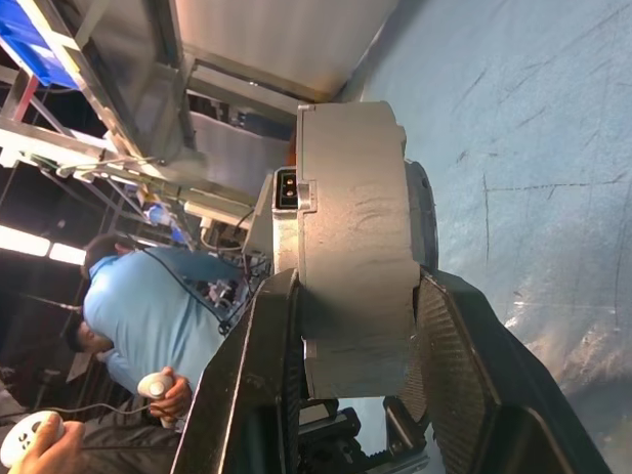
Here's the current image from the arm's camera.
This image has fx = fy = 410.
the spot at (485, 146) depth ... 311 mm
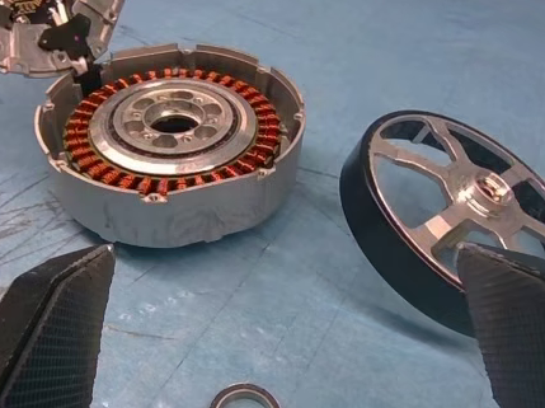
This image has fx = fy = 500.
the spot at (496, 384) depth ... 93 mm
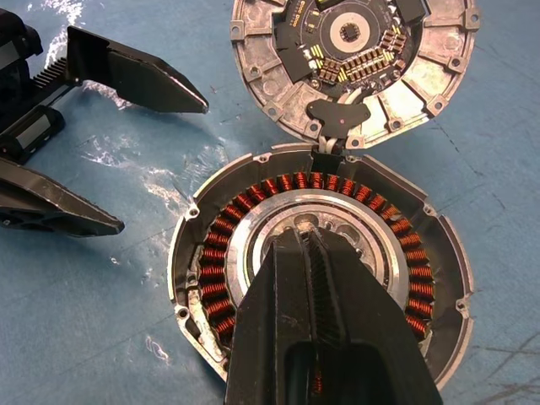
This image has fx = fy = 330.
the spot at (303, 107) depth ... 133 mm
